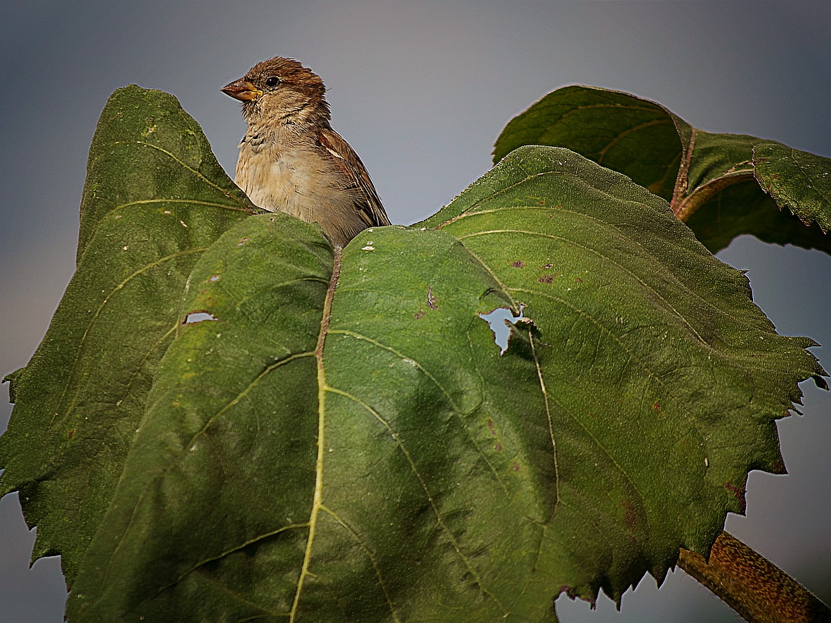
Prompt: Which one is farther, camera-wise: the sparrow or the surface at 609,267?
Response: The sparrow lies farther out.

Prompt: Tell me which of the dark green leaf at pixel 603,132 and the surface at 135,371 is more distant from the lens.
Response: The dark green leaf at pixel 603,132 is deeper.

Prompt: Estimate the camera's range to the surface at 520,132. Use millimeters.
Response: Depth: 454 millimeters.

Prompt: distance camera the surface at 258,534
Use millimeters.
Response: Roughly 271 millimeters from the viewpoint.

